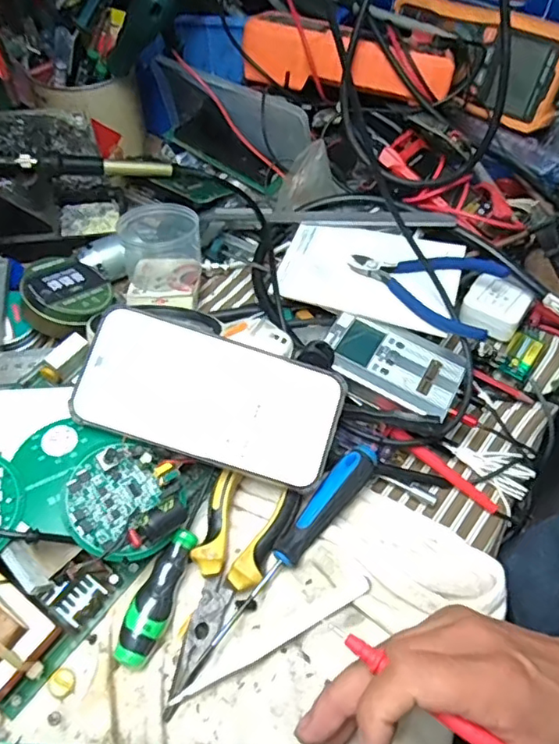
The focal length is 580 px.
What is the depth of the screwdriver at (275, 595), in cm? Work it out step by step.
Edges: (368, 447), (173, 708)
True size parallel to the image plane ≈ 19.7 cm
Size in pixels = sqrt((368 - 173)^2 + (708 - 447)^2) = 326 px
Distance = focal length * true size / size in pixels = 580 * 19.7 / 326 = 35.0 cm
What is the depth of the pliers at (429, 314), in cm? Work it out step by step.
Edges: (349, 262), (509, 275)
True size parallel to the image plane ≈ 12.7 cm
Size in pixels = sqrt((509 - 349)^2 + (275 - 262)^2) = 161 px
Distance = focal length * true size / size in pixels = 580 * 12.7 / 161 = 45.8 cm
